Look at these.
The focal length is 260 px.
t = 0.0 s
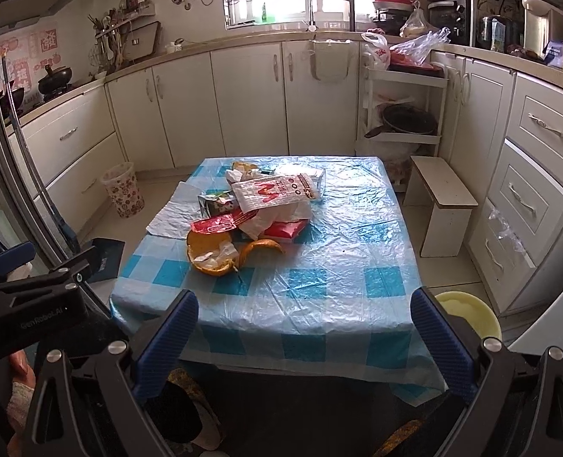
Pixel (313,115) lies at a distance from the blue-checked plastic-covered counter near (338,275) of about 108.6 cm.
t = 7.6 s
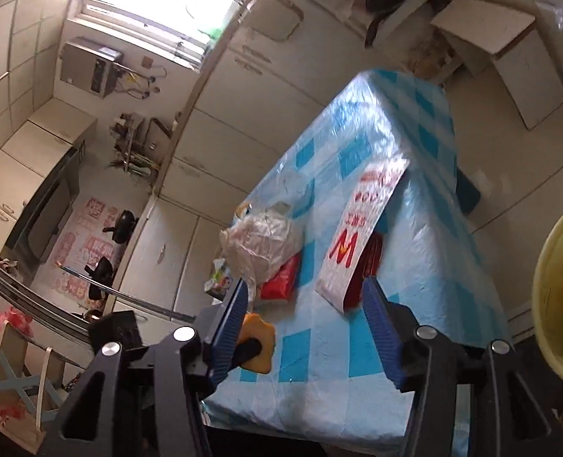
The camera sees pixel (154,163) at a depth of 192.5 cm.
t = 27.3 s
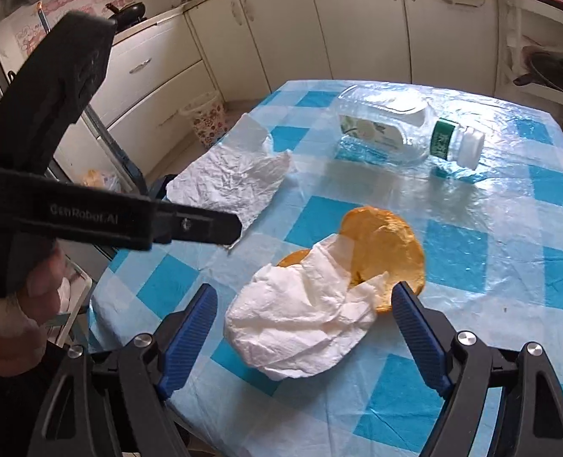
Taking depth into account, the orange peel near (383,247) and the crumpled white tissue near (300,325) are 7.6 cm apart.
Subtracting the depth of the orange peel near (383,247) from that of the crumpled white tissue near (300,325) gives -3.0 cm.
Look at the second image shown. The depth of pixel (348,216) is 26.1 cm.
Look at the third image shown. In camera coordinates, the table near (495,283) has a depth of 13.7 cm.
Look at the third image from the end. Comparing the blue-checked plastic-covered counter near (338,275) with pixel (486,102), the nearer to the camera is the blue-checked plastic-covered counter near (338,275).
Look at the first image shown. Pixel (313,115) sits 124.7 cm from the camera.
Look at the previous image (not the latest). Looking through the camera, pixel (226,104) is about 115.1 cm away.
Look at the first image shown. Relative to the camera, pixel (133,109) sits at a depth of 129.2 cm.
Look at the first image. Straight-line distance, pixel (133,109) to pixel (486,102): 177.1 cm.
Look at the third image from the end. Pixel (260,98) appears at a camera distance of 122.3 cm.
